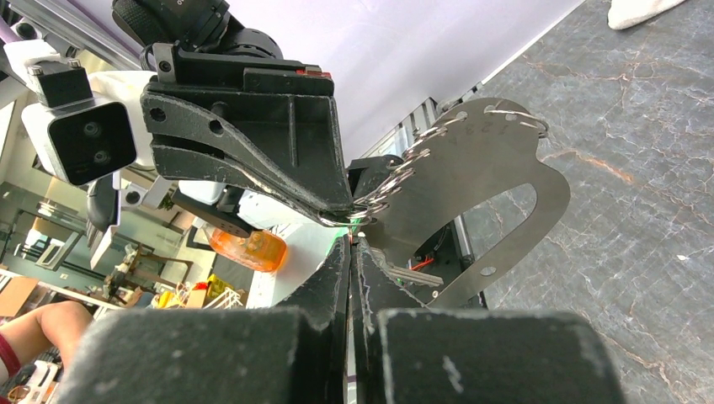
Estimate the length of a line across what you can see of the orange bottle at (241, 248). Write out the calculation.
Actual span ≈ 15.6 cm
Edge pixels: (210, 246), (285, 253)
Apparent span = sqrt((285 - 210)^2 + (253 - 246)^2) = 75 px
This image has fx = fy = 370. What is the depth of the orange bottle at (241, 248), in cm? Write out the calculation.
Distance from the camera = focal length * actual span / apparent span = 370 * 15.6 / 75 = 77.0 cm
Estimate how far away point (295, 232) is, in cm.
83.9
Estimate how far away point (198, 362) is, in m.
0.03
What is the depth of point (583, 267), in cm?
31.6
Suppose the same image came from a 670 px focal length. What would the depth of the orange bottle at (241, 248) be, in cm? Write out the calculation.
Distance from the camera = focal length * actual span / apparent span = 670 * 15.6 / 75 = 139.4 cm
